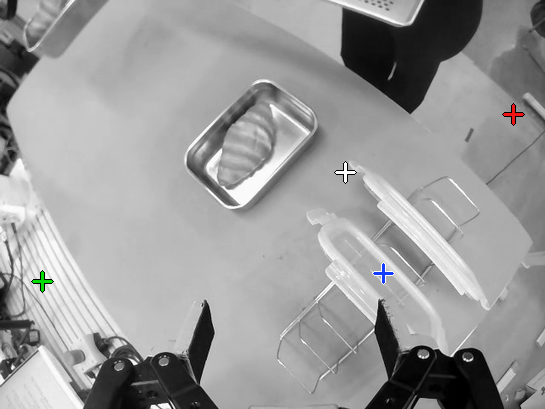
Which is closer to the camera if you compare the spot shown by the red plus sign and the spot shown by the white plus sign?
That's the spot shown by the white plus sign.
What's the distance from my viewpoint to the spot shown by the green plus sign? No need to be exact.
679 mm from the camera.
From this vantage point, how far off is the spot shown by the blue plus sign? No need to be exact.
416 mm or so.
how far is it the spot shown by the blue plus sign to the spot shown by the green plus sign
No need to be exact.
approx 850 mm
